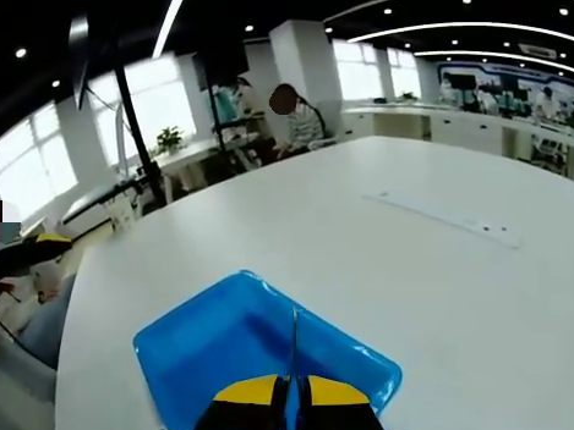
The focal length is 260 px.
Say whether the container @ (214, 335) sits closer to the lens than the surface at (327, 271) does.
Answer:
yes
